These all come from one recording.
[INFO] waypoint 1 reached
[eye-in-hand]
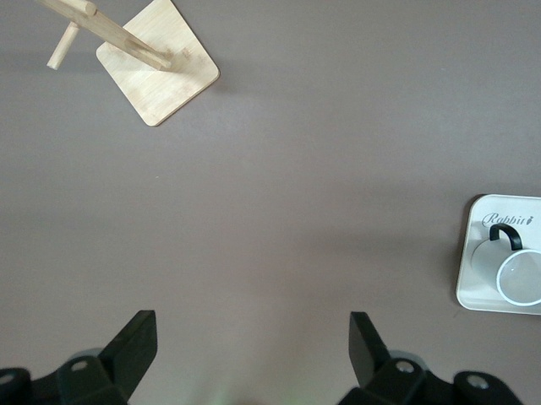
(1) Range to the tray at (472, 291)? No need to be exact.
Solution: 0.61 meters
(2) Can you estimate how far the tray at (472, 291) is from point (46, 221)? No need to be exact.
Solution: 0.83 meters
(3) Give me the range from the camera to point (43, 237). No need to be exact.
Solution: 0.64 meters
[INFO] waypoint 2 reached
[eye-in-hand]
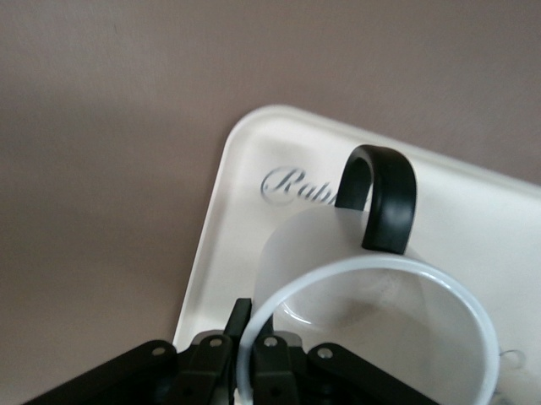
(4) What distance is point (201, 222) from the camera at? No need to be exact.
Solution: 0.23 meters
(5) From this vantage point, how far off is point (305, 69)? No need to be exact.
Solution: 0.21 meters
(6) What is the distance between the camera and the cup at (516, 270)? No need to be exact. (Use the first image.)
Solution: 0.60 meters
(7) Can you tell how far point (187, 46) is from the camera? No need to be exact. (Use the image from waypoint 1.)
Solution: 0.55 meters
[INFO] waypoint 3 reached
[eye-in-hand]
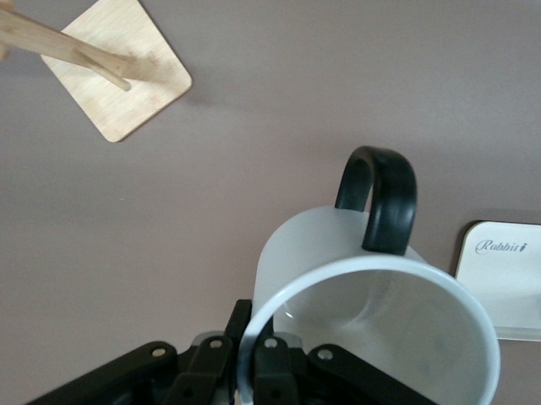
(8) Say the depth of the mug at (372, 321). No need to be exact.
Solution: 0.20 meters
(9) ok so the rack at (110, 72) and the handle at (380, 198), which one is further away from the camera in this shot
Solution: the rack
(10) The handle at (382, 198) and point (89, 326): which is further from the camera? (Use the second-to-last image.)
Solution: point (89, 326)
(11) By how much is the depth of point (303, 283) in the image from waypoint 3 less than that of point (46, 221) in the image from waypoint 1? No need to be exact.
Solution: 0.52 meters
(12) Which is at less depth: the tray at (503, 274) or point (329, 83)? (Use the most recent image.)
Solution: point (329, 83)
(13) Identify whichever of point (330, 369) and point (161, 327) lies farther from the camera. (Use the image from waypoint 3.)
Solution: point (161, 327)
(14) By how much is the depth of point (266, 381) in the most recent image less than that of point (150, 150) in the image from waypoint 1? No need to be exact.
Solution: 0.51 meters
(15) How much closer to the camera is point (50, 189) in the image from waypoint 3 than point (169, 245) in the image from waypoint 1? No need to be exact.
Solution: 0.11 meters
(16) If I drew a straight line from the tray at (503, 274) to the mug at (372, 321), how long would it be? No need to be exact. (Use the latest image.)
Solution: 0.51 meters
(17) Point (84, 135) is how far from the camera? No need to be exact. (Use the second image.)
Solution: 0.21 meters
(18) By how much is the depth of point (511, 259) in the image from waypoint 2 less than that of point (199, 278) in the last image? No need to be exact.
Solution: 0.33 meters
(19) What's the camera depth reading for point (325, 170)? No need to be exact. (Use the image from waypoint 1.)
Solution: 0.59 meters
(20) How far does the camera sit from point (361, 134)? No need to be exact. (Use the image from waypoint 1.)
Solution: 0.57 meters
